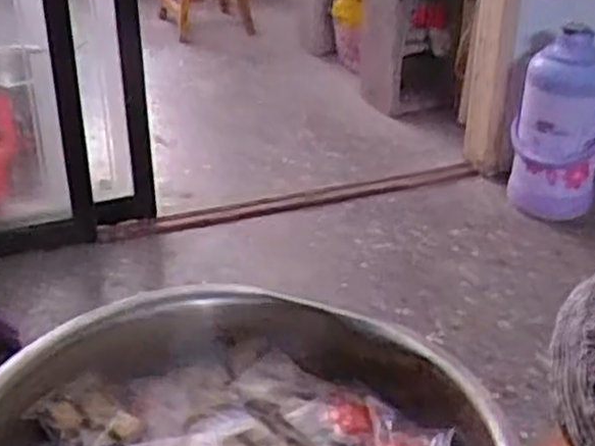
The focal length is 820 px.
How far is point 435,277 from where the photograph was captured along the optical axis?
55.86 inches

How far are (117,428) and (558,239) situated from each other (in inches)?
32.58

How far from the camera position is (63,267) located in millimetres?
1433

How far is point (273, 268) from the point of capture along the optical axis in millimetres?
1475

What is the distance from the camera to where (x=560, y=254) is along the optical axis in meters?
1.434

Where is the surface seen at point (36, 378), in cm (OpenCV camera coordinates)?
(-34.0, 20.2, 105.4)

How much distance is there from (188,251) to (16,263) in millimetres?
307

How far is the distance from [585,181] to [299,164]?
58.0cm

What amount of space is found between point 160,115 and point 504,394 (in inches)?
40.91

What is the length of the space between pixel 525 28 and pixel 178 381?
2.975 feet

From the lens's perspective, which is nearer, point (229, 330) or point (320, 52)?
point (229, 330)

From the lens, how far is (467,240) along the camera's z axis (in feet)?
4.892

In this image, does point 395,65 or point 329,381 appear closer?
point 329,381

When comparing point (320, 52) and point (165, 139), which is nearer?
point (165, 139)

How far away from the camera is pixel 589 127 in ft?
4.833

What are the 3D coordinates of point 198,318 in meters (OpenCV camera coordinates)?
(-0.140, 0.135, 1.157)

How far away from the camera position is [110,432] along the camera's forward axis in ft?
3.509

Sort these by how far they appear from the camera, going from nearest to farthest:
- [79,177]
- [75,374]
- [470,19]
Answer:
1. [75,374]
2. [79,177]
3. [470,19]

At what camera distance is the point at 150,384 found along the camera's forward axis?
111.2 cm

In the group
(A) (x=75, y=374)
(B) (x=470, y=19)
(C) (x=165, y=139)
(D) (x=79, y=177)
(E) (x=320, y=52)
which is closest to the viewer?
(A) (x=75, y=374)

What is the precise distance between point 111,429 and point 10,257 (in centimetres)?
49.5

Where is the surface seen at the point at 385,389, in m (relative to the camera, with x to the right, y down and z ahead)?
(0.114, 0.217, 1.094)

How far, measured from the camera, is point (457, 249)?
1.473 m
